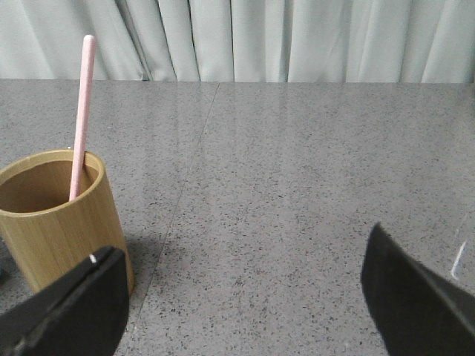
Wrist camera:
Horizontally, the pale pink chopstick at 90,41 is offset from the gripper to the left.
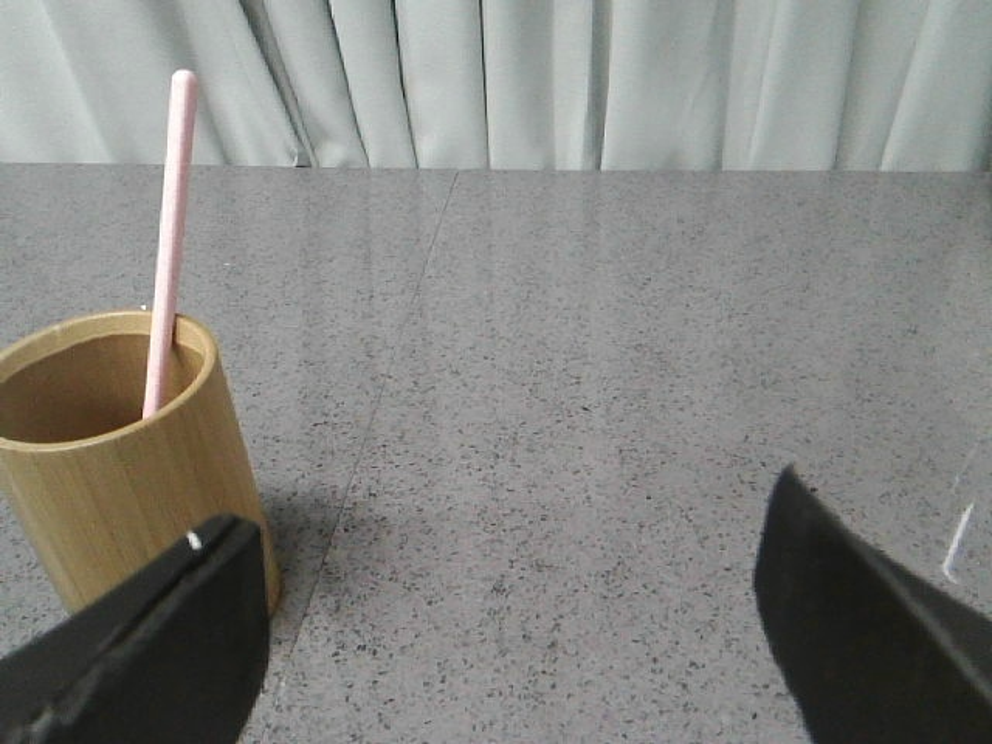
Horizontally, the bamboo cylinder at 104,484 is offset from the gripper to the left.
